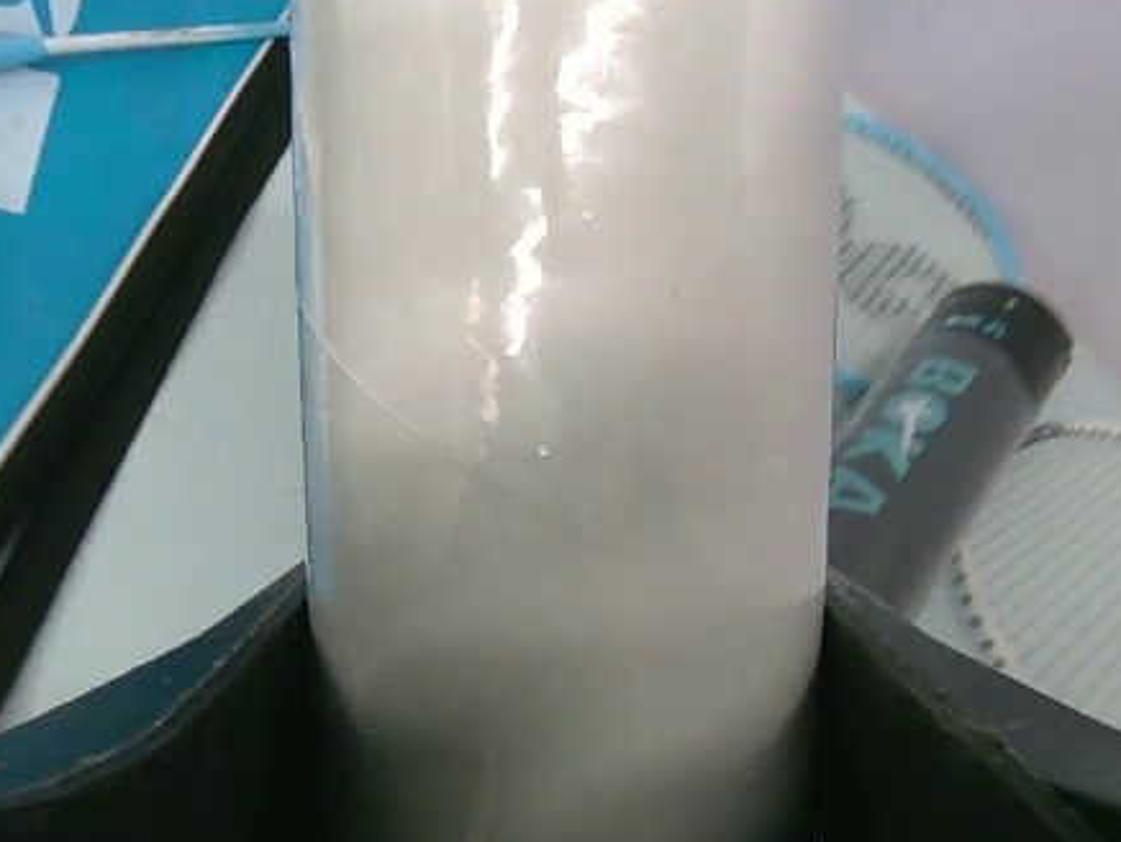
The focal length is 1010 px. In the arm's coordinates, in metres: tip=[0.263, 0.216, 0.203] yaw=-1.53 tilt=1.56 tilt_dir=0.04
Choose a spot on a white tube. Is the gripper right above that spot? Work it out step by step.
White tube: pixel (563, 335)
Going straight down, the gripper lands at: (564, 581)
Gap right in the picture ≈ -0.022 m
Gap up in the picture ≈ -0.012 m (as if seen from straight overhead; perspective puts the point's pixel above the landing spot)
Picture right, in the arm's axes = (cos(yaw), sin(yaw)) = (cos(-1.53), sin(-1.53)) = (0.041, -0.999)
Picture up, in the arm's axes = (-sin(yaw), cos(yaw)) = (0.999, 0.041)
Move = gap right × picture right + gap up × picture up = -0.022 × (0.041, -0.999) + (-0.012) × (0.999, 0.041) = (-0.013, 0.021) m
Goal = tip + move = (0.263, 0.216) + (-0.013, 0.021) = (0.250, 0.237) m
Distance to move = √((-0.013)² + 0.021²) = 0.025 m
Lined up (within 0.02 m)? 0.025 ≥ 0.02, so no
